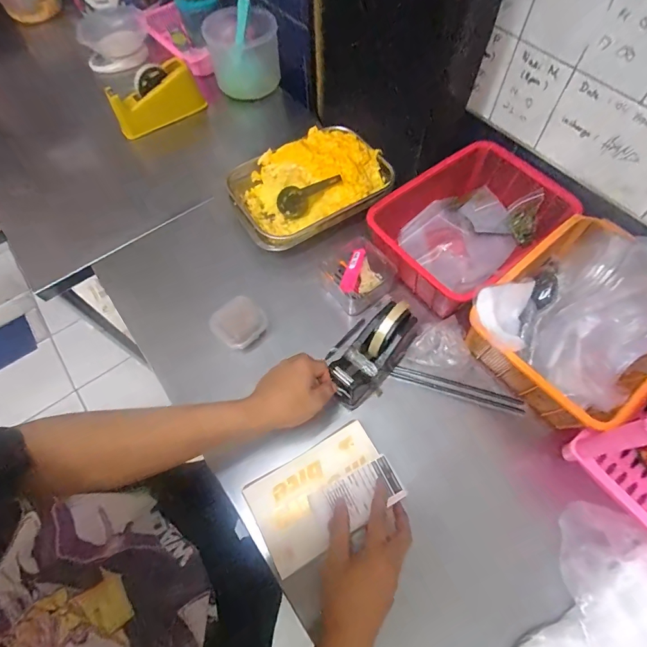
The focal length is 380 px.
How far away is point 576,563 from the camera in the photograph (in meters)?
0.44

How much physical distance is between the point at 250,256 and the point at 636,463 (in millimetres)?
788

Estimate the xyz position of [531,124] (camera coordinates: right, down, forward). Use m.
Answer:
(0.334, -0.319, 0.605)

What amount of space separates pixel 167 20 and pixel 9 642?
133.4 centimetres

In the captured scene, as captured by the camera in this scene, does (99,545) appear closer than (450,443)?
Yes

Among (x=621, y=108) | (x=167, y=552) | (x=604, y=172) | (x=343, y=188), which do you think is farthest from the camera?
(x=343, y=188)

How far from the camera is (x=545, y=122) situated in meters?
0.59

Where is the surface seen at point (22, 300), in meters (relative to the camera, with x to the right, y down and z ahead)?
(-1.327, -0.101, 1.665)

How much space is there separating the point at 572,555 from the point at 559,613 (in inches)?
2.75

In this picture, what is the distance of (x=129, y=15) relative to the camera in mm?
1018

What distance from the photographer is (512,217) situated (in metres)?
0.68

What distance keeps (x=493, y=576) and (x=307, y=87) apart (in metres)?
1.04

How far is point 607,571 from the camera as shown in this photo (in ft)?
1.45

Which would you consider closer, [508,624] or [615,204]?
[508,624]

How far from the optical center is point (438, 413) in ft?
1.85

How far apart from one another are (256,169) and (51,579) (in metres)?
0.69

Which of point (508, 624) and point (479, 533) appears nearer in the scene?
point (508, 624)

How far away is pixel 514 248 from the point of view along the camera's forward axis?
0.68 m

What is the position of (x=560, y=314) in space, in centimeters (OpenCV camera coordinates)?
(34.0, -1.2, 54.3)

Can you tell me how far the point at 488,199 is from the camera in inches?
27.01

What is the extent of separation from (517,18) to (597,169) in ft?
0.80

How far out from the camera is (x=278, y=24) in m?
0.83

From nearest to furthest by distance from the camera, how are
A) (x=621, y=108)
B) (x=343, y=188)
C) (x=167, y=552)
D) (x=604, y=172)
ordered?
(x=167, y=552), (x=621, y=108), (x=604, y=172), (x=343, y=188)
